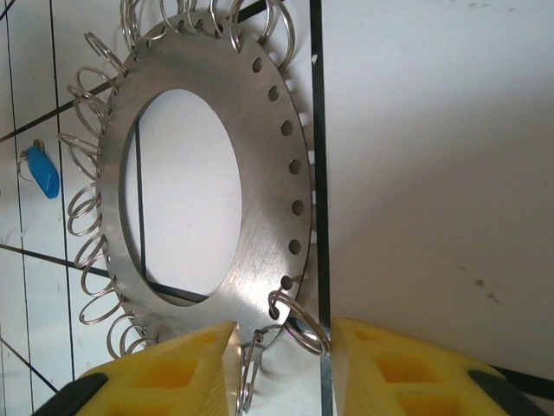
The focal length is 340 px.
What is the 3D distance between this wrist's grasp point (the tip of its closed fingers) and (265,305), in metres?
0.02

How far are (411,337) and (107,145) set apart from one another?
0.540 ft

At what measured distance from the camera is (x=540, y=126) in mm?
65

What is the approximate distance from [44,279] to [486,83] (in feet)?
0.98

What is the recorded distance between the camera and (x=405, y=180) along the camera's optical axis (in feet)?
0.27

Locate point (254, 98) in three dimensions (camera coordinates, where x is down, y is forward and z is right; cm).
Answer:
(-3.6, 11.0, -0.7)

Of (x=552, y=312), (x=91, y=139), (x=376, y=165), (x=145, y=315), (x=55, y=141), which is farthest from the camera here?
(x=55, y=141)

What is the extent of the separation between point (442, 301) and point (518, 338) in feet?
0.05

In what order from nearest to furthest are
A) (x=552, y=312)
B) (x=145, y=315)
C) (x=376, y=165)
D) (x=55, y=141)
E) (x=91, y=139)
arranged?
(x=552, y=312), (x=376, y=165), (x=145, y=315), (x=91, y=139), (x=55, y=141)

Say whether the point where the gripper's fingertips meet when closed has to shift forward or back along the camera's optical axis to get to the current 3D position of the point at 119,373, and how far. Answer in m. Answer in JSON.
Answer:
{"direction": "back", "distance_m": 0.028}

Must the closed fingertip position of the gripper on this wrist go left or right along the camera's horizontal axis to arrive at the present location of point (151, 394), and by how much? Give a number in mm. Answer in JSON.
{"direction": "left", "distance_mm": 24}

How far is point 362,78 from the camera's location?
8.7cm

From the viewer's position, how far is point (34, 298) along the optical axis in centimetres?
27.7

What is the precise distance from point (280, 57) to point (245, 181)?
40 millimetres

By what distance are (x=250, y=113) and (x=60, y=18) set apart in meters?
0.18

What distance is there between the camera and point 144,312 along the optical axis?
15.9 centimetres

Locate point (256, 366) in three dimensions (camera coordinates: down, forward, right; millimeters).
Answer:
(53, 117, -7)

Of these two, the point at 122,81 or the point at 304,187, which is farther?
the point at 122,81

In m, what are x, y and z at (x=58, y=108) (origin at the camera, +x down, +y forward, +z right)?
(-0.067, 0.221, -0.142)

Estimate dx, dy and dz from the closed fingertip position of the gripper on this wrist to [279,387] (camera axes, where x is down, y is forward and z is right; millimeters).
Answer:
(23, 18, -1)

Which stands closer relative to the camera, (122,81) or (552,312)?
(552,312)

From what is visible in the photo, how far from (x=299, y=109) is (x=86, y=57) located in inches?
6.11

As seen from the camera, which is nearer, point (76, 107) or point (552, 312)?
point (552, 312)

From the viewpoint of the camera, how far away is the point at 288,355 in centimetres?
10.8

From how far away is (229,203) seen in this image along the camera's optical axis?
0.399ft

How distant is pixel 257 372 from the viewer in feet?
0.39

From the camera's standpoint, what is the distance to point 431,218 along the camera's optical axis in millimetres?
79
